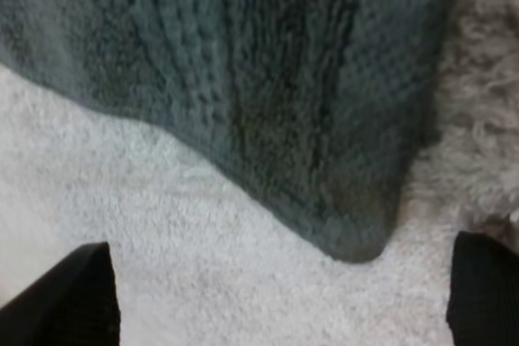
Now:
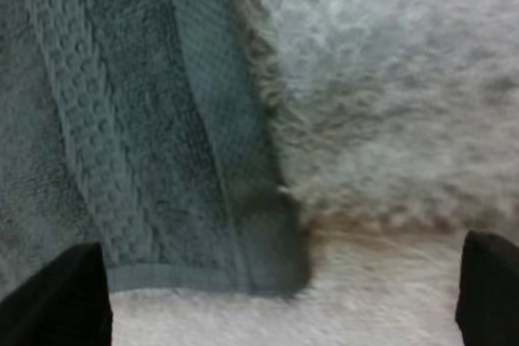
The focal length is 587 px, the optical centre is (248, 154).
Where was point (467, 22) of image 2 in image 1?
out of view
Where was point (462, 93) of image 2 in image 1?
out of view
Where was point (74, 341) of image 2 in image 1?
on the gripper
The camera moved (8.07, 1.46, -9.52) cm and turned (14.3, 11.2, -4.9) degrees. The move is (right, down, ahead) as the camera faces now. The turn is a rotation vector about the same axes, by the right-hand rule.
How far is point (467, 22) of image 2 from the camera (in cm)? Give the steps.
In image 1: out of view, so can't triangulate
Depth by eye ≈ 11.9 cm
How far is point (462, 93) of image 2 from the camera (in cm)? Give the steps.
In image 1: out of view, so can't triangulate
Depth by eye ≈ 12.2 cm
